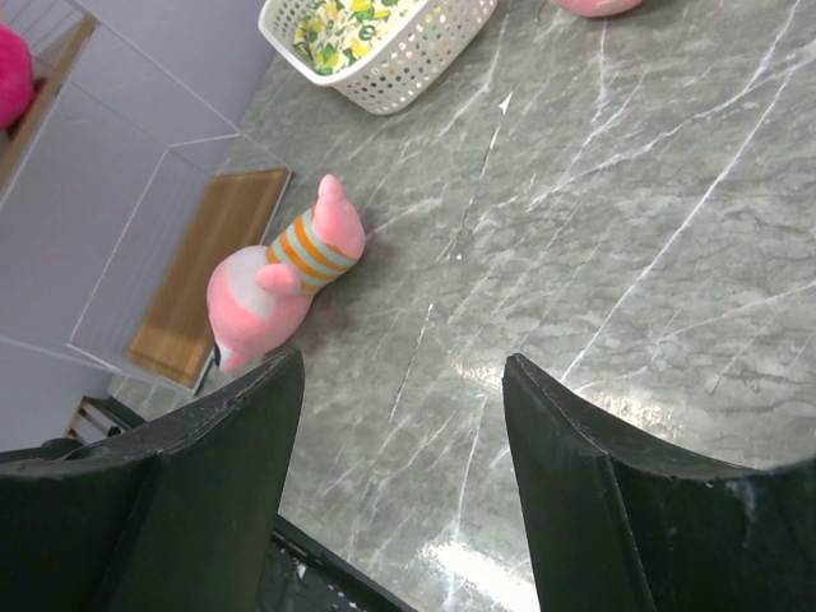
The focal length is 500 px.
[request] If this photo were printed across a two-page spread, which page would the toy be on, right or left?
[a] right
[b] left
[reply] b
[request] Suppose the toy gets flicked horizontally so it leaves the picture as soon as possible. Does it go right or left?
[a] left
[b] right
[reply] a
